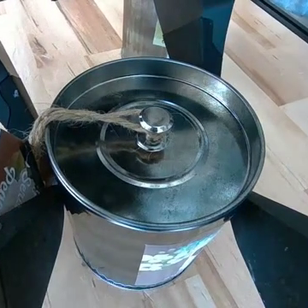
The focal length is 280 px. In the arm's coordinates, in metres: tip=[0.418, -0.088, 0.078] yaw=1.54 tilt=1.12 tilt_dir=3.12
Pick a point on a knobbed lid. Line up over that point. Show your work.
Knobbed lid: at (155, 145)
Where the gripper would land: (147, 204)
Error right in the image ≈ 0.002 m
Error up in the image ≈ 0.007 m
Image right, in the arm's axes = (cos(yaw), sin(yaw)) = (cos(1.54), sin(1.54)) = (0.031, 1.000)
Image up, in the arm's axes = (-sin(yaw), cos(yaw)) = (-1.000, 0.031)
Move = error right × image right + error up × image up = 0.002 × (0.031, 1.000) + 0.007 × (-1.000, 0.031) = (-0.007, 0.002) m
Goal = tip + move = (0.418, -0.088) + (-0.007, 0.002) = (0.411, -0.086) m
Distance to move = √((-0.007)² + 0.002²) = 0.007 m
Lined up to begin with (within 0.02 m)? 0.007 < 0.02, so yes
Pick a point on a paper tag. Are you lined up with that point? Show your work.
Paper tag: at (5, 188)
Where the gripper would land: (147, 204)
Error right in the image ≈ -0.048 m
Error up in the image ≈ -0.008 m (measured in the arm's xy plane; from this camera angle, the point appears above the landing spot)
Image right, in the arm's axes = (cos(yaw), sin(yaw)) = (cos(1.54), sin(1.54)) = (0.031, 1.000)
Image up, in the arm's axes = (-sin(yaw), cos(yaw)) = (-1.000, 0.031)
Move = error right × image right + error up × image up = -0.048 × (0.031, 1.000) + (-0.008) × (-1.000, 0.031) = (0.007, -0.048) m
Goal = tip + move = (0.418, -0.088) + (0.007, -0.048) = (0.425, -0.136) m
Distance to move = √(0.007² + (-0.048)²) = 0.049 m
Lined up (within 0.02 m)? 0.049 ≥ 0.02, so no
